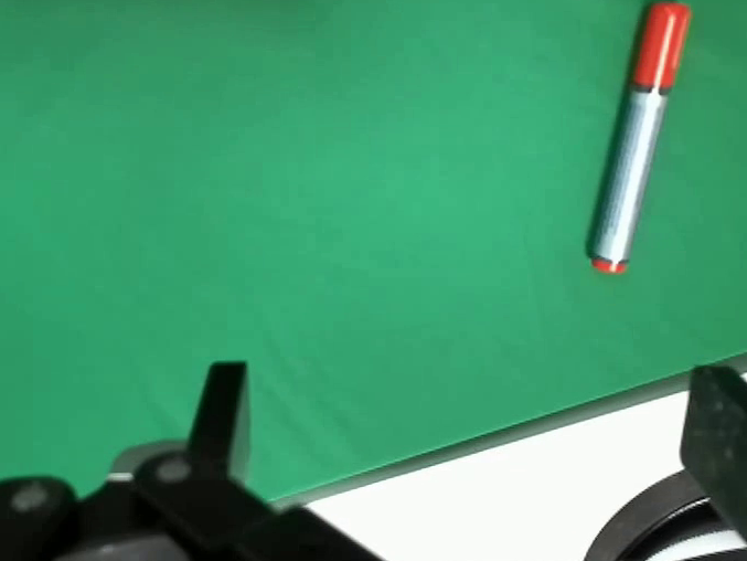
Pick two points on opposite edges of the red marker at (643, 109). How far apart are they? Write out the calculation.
Actual size ≈ 13.2 cm
Edges: (604, 272), (670, 0)
Size in pixels = √((670 − 604)² + (272 − 0)²) = 280 px
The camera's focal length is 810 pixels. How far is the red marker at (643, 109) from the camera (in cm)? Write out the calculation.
Depth = focal length × actual size / size in pixels = 810 × 13.2 / 280 = 38.2 cm
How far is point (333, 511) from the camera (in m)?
0.492
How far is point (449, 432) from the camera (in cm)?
47.0
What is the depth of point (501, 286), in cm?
43.2
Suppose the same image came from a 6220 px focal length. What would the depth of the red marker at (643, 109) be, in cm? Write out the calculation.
Depth = focal length × actual size / size in pixels = 6220 × 13.2 / 280 = 293.2 cm
